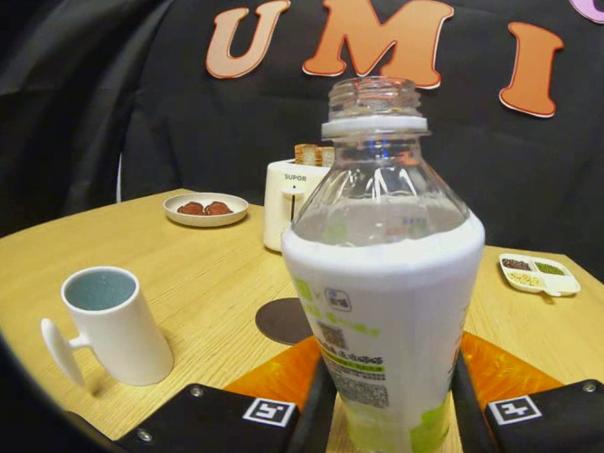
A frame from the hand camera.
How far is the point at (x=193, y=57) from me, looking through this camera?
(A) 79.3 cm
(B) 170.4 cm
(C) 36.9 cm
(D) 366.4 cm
(A) 79.3 cm
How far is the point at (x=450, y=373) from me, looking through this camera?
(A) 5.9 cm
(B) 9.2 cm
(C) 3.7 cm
(B) 9.2 cm
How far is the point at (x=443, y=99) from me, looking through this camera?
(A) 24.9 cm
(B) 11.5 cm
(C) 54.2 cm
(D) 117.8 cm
(C) 54.2 cm
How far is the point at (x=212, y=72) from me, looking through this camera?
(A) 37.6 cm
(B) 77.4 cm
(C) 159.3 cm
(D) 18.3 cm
(B) 77.4 cm
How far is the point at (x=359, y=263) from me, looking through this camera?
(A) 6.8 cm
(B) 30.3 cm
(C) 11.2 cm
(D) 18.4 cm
(A) 6.8 cm
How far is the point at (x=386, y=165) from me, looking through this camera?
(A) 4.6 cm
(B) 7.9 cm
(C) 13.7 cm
(B) 7.9 cm
